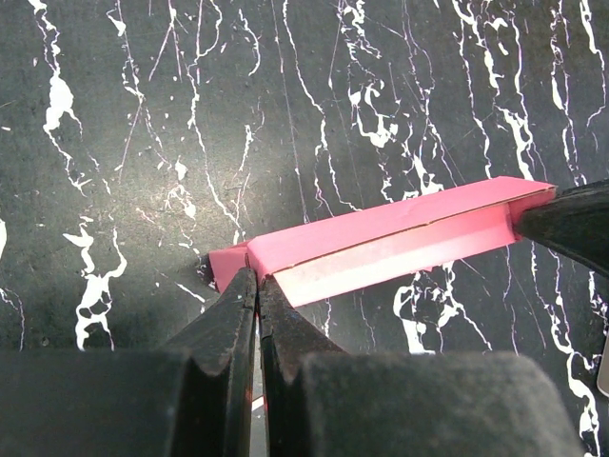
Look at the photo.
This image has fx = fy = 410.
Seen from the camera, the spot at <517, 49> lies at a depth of 0.34 m.
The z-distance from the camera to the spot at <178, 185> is 0.22 m.
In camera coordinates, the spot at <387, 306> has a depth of 0.27 m.
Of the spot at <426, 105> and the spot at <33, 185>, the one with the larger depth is the spot at <426, 105>.
